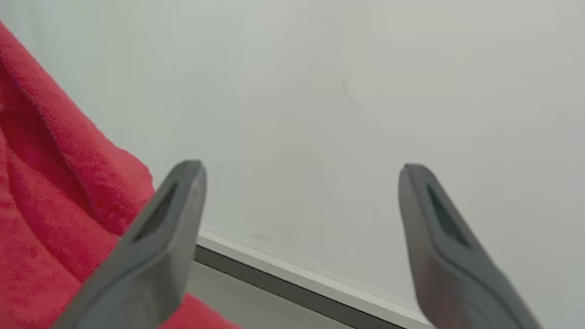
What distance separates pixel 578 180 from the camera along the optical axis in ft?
1.678

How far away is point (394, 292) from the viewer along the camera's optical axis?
27.63 inches

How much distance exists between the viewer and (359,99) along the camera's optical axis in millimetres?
604

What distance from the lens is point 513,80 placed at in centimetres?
50.4

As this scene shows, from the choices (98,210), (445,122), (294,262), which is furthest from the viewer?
(294,262)

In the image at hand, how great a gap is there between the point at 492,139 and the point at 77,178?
47.1cm

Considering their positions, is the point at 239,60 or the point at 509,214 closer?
the point at 509,214

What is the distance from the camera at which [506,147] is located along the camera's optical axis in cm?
53.7

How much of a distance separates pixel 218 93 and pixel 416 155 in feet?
0.990

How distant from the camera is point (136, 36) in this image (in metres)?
0.755

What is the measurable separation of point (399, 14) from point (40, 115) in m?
0.444

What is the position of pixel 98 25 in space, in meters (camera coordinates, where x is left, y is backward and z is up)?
(0.313, -0.788, 0.224)

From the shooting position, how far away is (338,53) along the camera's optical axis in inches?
23.36

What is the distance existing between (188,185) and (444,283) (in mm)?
52

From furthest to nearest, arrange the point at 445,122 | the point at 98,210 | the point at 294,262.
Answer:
1. the point at 294,262
2. the point at 445,122
3. the point at 98,210

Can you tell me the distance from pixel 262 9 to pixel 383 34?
0.165 meters

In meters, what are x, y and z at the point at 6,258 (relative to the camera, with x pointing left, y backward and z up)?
(0.092, -0.161, -0.030)

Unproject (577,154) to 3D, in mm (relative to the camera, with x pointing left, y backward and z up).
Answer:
(-299, -501, 11)

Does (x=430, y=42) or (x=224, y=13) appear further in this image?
(x=224, y=13)

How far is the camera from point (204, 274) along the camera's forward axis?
0.871 metres

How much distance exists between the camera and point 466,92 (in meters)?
0.534

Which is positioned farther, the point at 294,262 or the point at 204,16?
the point at 294,262

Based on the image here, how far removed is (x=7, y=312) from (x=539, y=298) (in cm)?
59.4
